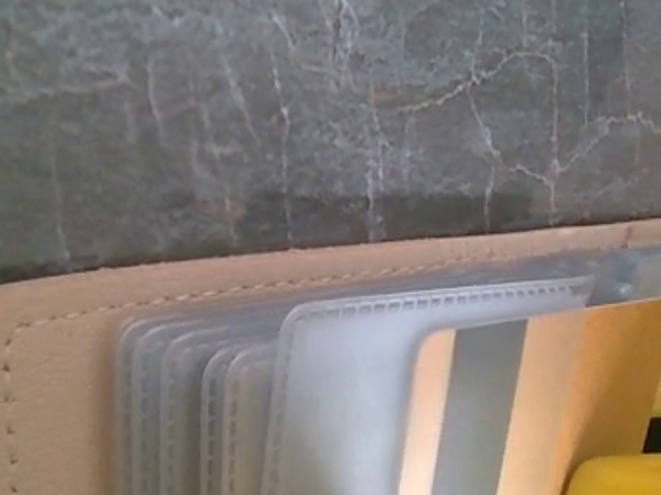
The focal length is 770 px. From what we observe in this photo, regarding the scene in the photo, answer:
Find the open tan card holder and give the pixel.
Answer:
(39,453)

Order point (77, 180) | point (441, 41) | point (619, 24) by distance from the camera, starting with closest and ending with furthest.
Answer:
point (77, 180) < point (441, 41) < point (619, 24)

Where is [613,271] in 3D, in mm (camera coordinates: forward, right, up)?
(118, 44, -4)

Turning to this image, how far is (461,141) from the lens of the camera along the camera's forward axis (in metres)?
0.100

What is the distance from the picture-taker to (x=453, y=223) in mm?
103

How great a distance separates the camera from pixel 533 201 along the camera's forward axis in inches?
4.44

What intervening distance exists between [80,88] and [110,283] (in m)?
0.018

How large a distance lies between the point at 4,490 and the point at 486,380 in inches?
2.22

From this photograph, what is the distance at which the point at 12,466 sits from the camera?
0.070 m

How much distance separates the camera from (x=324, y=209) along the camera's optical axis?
3.50 inches

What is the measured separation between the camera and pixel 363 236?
94 mm

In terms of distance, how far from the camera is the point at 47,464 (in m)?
0.071

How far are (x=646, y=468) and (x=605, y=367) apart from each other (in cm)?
1.5

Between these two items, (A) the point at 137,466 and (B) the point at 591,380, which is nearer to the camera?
(A) the point at 137,466

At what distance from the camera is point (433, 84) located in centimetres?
9.5

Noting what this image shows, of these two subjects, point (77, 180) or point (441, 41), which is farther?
point (441, 41)

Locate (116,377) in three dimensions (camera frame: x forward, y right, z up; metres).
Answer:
(0.074, -0.021, -0.013)

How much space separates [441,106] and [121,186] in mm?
42
